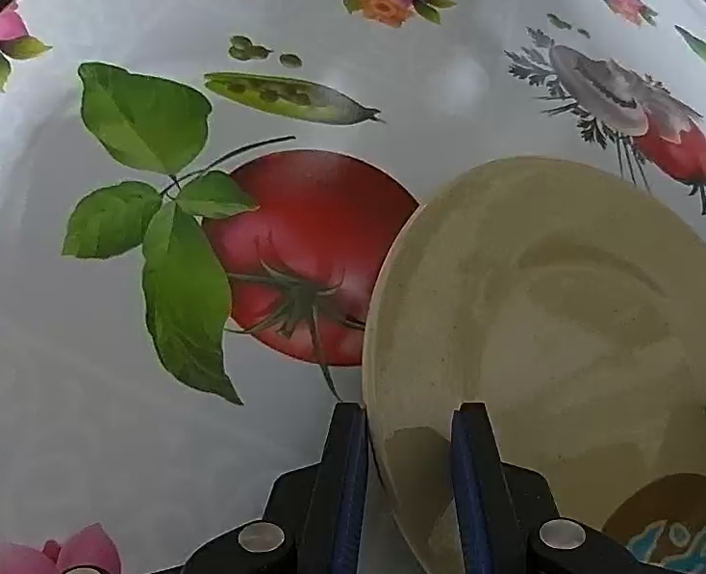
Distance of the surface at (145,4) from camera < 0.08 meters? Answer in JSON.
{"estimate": false}
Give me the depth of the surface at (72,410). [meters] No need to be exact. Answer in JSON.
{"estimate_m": 0.12}
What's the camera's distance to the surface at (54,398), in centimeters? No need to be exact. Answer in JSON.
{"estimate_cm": 12}
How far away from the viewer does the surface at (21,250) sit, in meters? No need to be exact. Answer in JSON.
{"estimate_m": 0.13}
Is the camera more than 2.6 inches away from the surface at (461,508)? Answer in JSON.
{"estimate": true}
